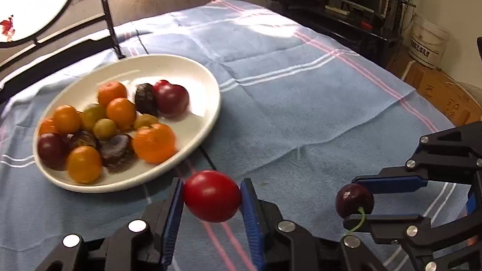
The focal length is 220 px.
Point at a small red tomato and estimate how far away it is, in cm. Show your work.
Pixel: (211, 195)
Endpoints: (212, 170), (212, 222)
Apparent span = 222 − 170 = 52 px
True span ≈ 2.8 cm
Distance = focal length × true span / apparent span = 220 × 2.8 / 52 = 11.8 cm
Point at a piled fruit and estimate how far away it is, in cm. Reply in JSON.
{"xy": [113, 132], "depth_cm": 22.6}
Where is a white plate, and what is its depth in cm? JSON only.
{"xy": [191, 127], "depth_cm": 25.3}
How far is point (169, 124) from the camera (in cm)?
26.1
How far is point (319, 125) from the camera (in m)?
0.248
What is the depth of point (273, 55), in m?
0.389
